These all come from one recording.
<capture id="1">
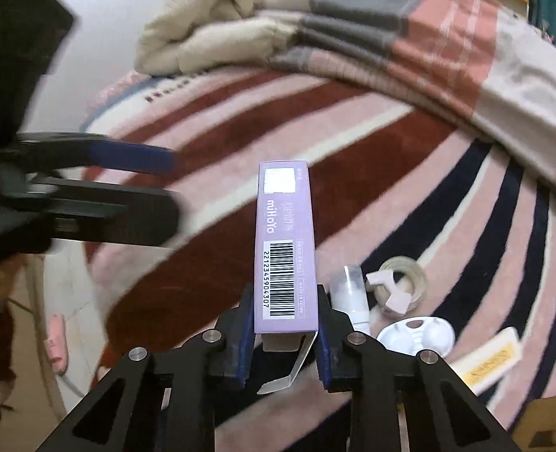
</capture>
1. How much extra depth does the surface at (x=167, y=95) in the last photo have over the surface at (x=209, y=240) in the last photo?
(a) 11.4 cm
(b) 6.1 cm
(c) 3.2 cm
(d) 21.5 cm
(d) 21.5 cm
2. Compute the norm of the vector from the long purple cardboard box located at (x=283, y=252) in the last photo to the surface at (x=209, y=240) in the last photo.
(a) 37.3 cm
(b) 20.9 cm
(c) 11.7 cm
(c) 11.7 cm
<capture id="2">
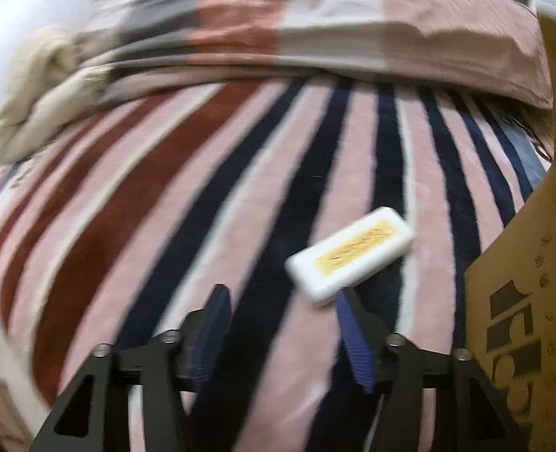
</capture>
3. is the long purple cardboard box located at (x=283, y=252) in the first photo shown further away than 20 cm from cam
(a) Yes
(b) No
(b) No
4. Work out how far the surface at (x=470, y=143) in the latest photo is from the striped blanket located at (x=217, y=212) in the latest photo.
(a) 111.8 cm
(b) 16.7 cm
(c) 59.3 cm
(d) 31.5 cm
(d) 31.5 cm
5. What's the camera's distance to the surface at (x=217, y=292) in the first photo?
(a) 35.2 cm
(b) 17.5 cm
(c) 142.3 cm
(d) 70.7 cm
(b) 17.5 cm
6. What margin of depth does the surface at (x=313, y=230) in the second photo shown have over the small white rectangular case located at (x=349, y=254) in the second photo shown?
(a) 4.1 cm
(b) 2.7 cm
(b) 2.7 cm
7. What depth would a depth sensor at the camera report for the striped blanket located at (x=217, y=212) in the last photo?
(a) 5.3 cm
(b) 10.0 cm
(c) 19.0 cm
(c) 19.0 cm
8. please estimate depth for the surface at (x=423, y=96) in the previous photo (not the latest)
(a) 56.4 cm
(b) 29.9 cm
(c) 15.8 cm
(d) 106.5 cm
(b) 29.9 cm
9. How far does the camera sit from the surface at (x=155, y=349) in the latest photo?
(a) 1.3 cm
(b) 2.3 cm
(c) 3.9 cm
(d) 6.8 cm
(d) 6.8 cm
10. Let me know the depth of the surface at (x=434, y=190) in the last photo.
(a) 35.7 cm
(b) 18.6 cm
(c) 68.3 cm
(b) 18.6 cm
